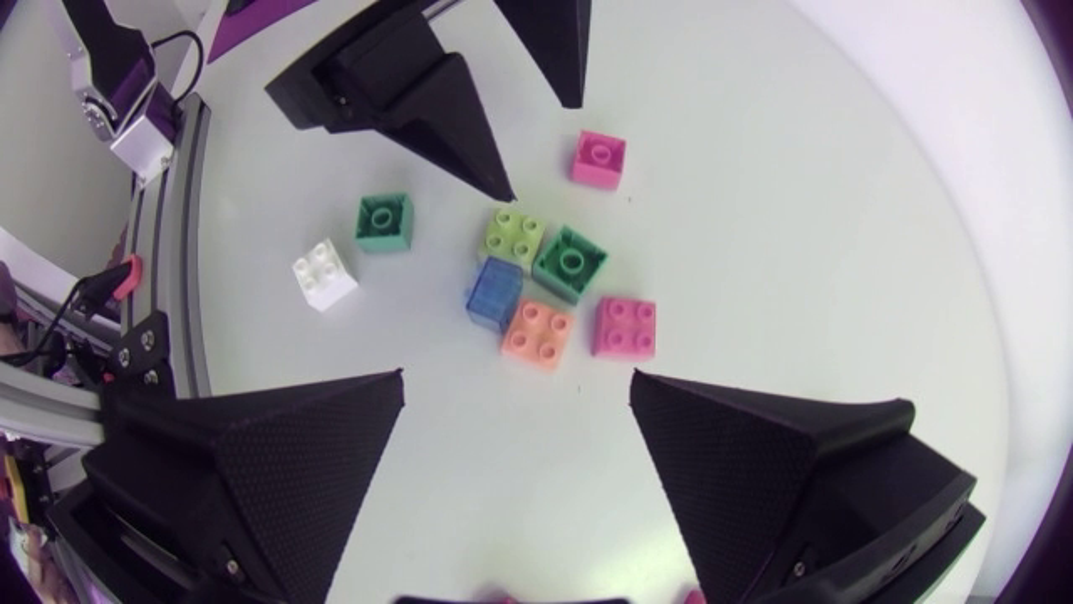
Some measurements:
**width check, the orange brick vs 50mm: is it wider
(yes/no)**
No

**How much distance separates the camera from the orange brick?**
Looking through the camera, the orange brick is about 198mm away.

